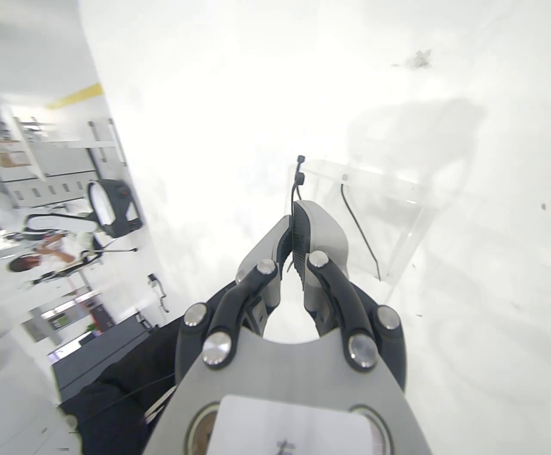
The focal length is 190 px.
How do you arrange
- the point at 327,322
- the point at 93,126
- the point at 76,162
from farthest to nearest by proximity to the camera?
the point at 76,162 > the point at 93,126 > the point at 327,322

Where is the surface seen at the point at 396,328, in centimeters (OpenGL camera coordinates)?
(3.6, -4.0, -6.5)

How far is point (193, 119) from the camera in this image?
24.4 cm

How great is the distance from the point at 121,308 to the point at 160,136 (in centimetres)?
578.9

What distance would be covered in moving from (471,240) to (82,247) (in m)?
3.940

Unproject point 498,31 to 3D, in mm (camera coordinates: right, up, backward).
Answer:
(101, 88, -92)

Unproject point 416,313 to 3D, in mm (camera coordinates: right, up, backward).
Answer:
(103, -83, -159)

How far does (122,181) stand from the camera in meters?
2.400

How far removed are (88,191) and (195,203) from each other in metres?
3.040

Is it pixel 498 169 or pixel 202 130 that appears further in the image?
pixel 202 130

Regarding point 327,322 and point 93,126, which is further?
point 93,126

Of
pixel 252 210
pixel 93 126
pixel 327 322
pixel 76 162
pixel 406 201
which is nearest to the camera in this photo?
pixel 327 322

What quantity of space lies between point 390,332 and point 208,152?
26.1 cm

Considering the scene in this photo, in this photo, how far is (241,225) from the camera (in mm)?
254

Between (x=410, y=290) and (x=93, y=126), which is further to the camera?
(x=93, y=126)

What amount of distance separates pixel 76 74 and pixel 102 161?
96.4 centimetres

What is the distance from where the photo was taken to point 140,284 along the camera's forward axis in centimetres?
342.7

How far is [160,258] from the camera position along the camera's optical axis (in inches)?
19.21

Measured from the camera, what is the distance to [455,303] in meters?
0.140

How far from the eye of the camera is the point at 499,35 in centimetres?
9.2

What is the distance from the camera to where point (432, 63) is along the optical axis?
0.109 m

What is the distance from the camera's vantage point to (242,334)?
6.3 cm

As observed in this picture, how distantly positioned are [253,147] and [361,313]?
184 millimetres
